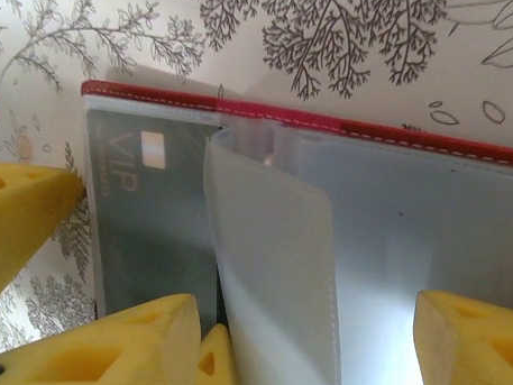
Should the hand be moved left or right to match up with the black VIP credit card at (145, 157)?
Left

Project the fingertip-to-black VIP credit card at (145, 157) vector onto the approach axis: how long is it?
53 millimetres

